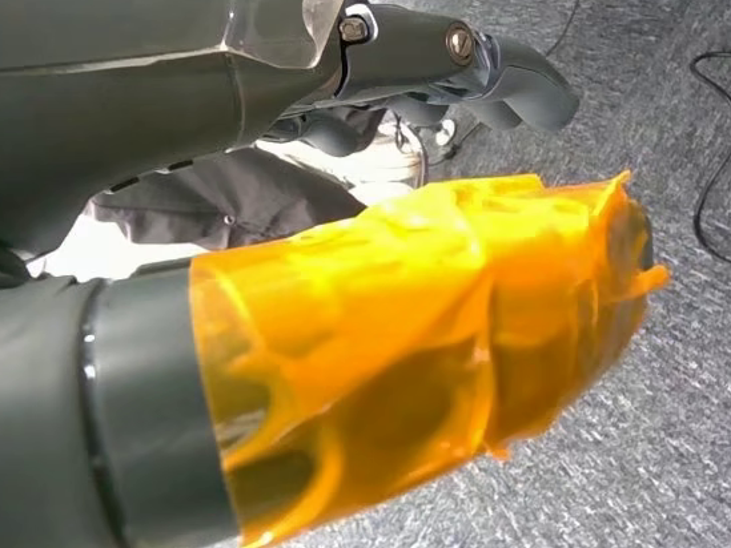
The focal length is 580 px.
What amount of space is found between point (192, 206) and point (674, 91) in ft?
1.79

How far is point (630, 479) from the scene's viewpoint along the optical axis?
0.57 metres

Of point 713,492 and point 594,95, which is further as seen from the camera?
point 594,95

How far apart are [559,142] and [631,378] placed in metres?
0.34

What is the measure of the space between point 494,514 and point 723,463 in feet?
0.95

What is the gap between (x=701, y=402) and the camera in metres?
0.53

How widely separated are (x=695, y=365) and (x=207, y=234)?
489 millimetres

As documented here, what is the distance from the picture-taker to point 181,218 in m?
0.52

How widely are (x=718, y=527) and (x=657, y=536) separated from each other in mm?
61

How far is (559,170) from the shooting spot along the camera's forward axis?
2.448 ft

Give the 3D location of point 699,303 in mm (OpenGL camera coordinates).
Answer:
(338, -31, -550)

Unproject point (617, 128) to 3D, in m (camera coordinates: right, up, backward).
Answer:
(0.315, 0.182, -0.685)

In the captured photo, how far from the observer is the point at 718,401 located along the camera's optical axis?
51.6 centimetres

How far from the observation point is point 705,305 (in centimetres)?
54.6

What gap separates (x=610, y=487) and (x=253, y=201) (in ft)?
1.52

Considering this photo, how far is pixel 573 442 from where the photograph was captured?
0.64 m

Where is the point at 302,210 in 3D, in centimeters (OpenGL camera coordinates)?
(-5.8, 6.0, -54.9)

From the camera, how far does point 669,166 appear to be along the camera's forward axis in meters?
0.61

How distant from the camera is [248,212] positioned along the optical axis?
1.761 ft
